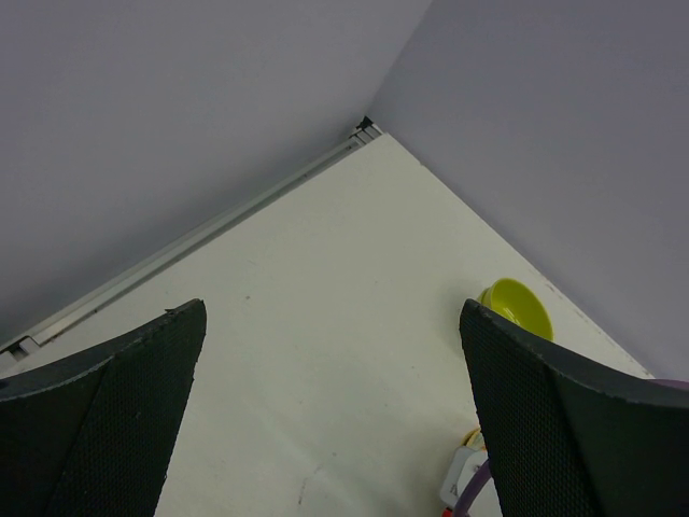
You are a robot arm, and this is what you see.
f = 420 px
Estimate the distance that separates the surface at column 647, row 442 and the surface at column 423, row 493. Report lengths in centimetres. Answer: 45.2cm
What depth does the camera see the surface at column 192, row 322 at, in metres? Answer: 0.141m
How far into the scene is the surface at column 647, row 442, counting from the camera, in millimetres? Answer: 56mm
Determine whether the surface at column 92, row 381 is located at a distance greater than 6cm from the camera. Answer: yes
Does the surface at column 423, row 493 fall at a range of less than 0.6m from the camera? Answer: yes
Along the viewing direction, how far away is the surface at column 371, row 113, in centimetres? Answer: 81.2cm
